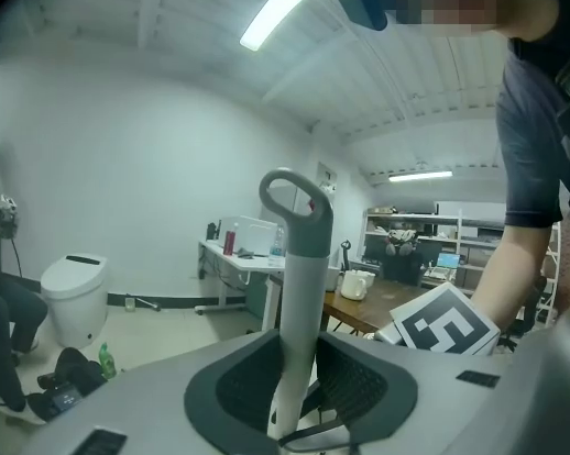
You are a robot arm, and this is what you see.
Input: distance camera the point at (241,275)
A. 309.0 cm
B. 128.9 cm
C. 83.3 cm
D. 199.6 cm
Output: D.
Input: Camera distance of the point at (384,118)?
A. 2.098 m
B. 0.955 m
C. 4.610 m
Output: A.
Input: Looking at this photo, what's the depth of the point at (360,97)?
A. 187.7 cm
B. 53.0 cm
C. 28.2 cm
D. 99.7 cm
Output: A.
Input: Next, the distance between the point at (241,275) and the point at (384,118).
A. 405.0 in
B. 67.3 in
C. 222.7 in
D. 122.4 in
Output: D.
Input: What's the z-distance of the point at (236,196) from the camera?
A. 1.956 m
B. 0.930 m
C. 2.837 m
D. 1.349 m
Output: A.
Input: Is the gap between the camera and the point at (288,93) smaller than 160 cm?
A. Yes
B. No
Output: B.
